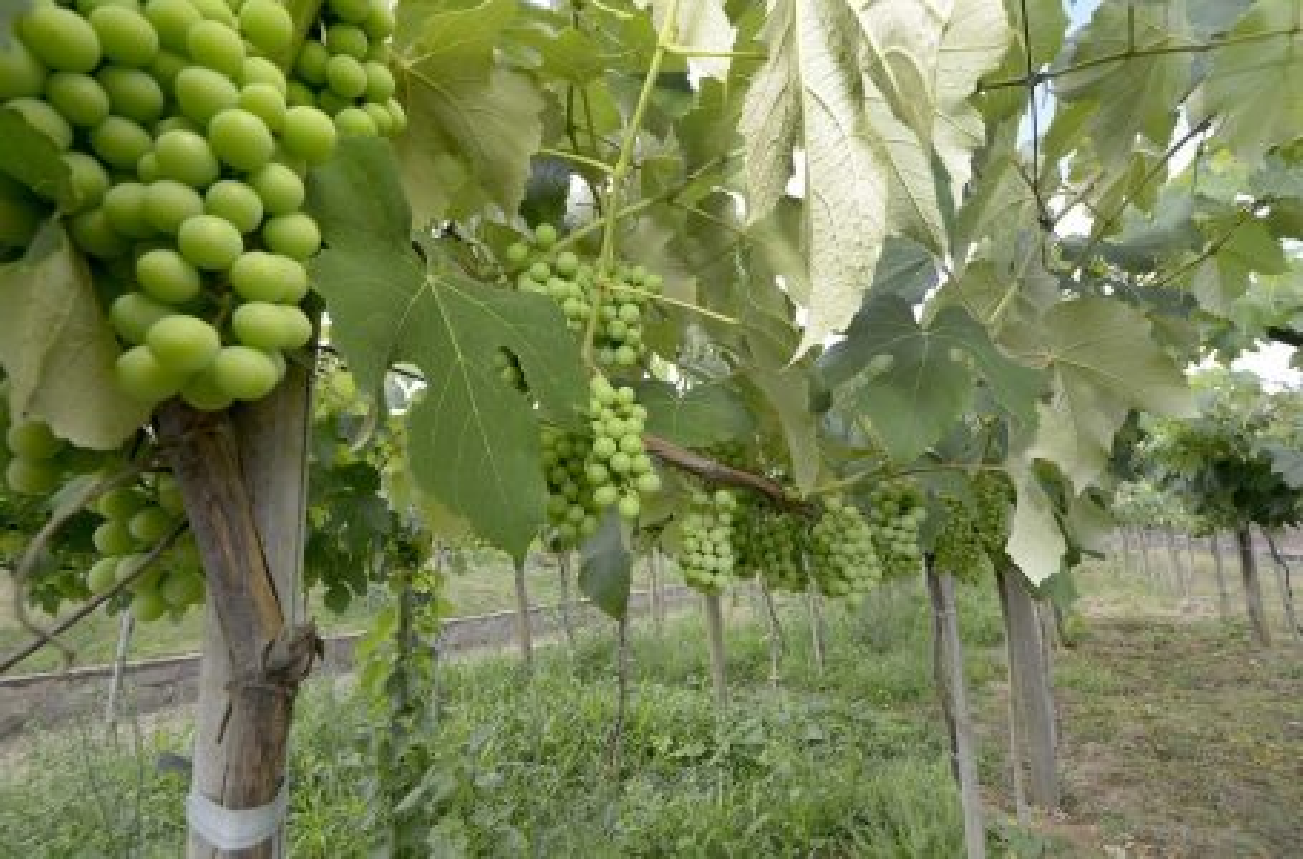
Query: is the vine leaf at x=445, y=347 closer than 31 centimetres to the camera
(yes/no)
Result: No
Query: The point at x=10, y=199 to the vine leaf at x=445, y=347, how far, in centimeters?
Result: 21 centimetres
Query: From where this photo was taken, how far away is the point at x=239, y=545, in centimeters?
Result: 55 centimetres
